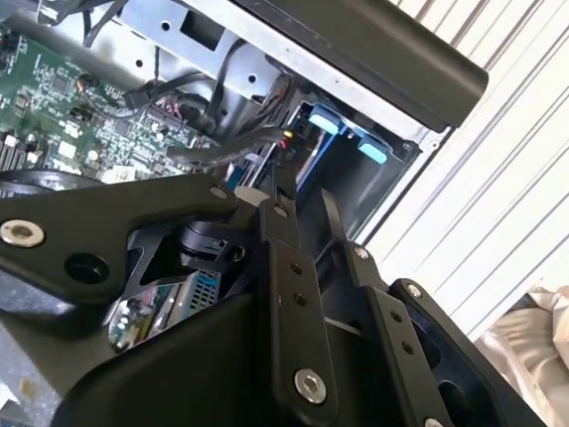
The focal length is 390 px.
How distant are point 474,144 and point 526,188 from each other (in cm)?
8.0

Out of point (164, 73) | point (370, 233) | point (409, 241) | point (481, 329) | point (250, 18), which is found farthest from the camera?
point (481, 329)

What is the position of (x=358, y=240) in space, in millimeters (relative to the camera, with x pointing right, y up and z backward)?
(44, -16, -230)

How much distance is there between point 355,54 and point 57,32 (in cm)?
27.2

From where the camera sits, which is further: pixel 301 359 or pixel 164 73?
pixel 164 73

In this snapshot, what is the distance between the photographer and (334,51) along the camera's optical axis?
0.18m

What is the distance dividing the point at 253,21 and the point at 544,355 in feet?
2.64

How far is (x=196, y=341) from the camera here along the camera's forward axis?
7.0cm

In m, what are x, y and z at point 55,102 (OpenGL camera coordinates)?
(-0.197, 0.095, -0.334)

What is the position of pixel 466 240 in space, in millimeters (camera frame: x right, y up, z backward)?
(198, -30, -425)

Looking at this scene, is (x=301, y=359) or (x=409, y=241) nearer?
(x=301, y=359)

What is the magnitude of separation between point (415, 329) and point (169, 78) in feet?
0.99

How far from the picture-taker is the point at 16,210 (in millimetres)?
70

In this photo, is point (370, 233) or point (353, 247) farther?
point (370, 233)

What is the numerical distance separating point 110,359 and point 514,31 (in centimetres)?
39.6

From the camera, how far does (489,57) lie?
343mm

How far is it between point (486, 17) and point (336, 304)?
0.33 m

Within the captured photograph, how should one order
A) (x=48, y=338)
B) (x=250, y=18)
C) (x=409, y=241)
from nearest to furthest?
1. (x=48, y=338)
2. (x=250, y=18)
3. (x=409, y=241)

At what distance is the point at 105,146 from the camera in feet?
1.15

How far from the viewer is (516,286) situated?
455 millimetres

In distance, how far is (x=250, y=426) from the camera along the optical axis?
61mm

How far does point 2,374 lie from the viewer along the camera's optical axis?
0.06 meters

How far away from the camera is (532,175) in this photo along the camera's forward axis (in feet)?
1.29
